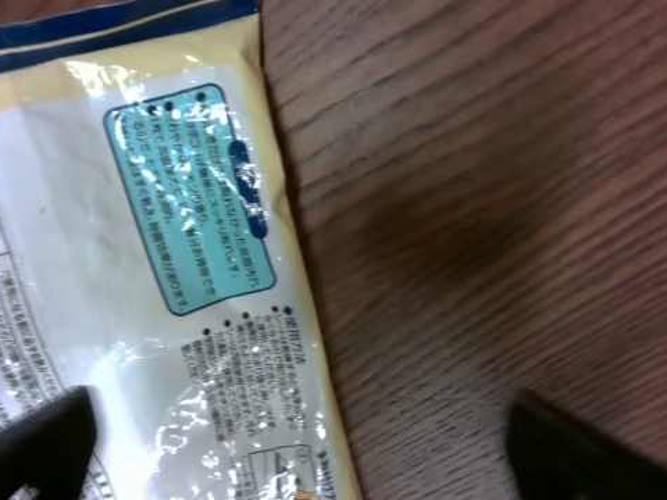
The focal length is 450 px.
I want to know how far the spot at pixel (223, 263) is from the camera. Use centimeters.
Answer:
12.9
distance from camera to the spot at pixel (268, 107), in centimeters?
Answer:
14.0
What's the distance to the spot at pixel (378, 422) from the camera position, in centimeters?
Answer:
15.5
Does the spot at pixel (71, 122) sit beyond the 5 cm mark from the camera?
Answer:
Yes
